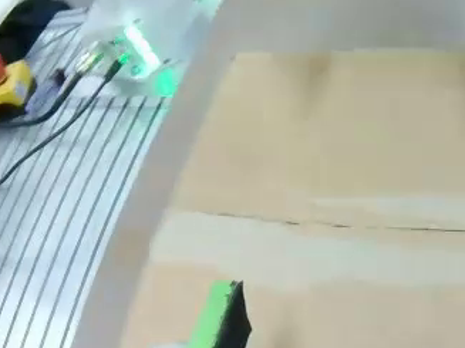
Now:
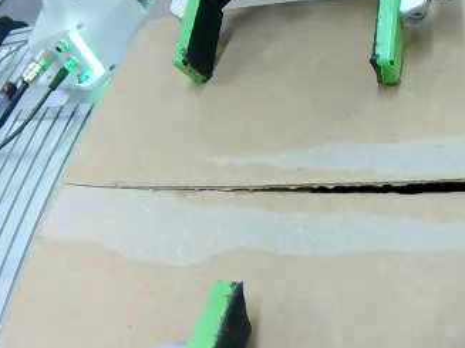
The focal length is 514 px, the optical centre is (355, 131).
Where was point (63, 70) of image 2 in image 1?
[116, 62]
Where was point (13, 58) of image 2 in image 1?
[59, 43]
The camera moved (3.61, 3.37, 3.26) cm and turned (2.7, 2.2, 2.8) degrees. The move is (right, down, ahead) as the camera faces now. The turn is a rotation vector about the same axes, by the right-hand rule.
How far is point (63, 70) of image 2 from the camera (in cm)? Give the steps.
Match in image 1: (116, 62)
Lens distortion: too large to triangulate
Depth by eye: about 59.9 cm
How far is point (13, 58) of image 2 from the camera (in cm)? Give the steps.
Match in image 1: (59, 43)
Lens distortion: too large to triangulate
Depth by eye: about 74.2 cm
